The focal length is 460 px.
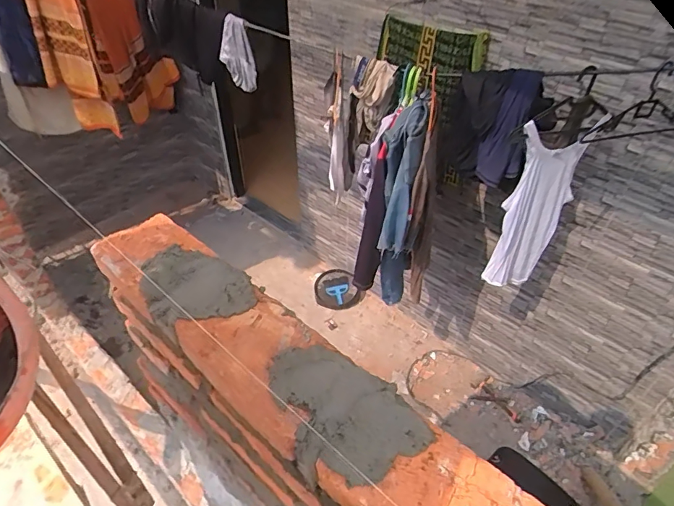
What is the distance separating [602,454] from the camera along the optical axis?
1.980 metres

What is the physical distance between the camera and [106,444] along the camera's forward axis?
1271 mm

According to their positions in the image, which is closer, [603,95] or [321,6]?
[603,95]

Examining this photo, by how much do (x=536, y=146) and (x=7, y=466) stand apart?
1449 mm

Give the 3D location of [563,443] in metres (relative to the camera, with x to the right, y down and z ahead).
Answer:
(1.037, 0.871, 2.089)

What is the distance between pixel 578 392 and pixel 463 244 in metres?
0.817

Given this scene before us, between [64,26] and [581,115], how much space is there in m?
1.985

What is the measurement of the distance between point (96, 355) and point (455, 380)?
1.774 metres

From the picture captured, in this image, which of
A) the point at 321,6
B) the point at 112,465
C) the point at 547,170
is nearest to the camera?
the point at 112,465

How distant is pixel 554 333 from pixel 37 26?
2543mm

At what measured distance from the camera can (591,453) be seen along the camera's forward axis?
2.010 metres

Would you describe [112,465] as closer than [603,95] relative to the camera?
Yes

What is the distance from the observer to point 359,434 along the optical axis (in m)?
0.397

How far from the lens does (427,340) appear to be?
8.348ft

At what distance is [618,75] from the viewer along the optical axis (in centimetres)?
126.0

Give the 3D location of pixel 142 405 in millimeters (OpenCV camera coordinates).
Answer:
(-849, 666, 1989)

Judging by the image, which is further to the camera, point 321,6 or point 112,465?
point 321,6

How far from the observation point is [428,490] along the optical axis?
0.372m

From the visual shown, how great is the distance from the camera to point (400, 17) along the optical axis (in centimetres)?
170.7

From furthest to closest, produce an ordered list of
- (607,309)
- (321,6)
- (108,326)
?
(108,326), (321,6), (607,309)

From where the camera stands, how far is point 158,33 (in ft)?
5.486

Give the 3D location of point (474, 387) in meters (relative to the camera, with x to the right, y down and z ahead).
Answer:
(0.696, 0.682, 2.309)

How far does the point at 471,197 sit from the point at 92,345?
1.882 metres
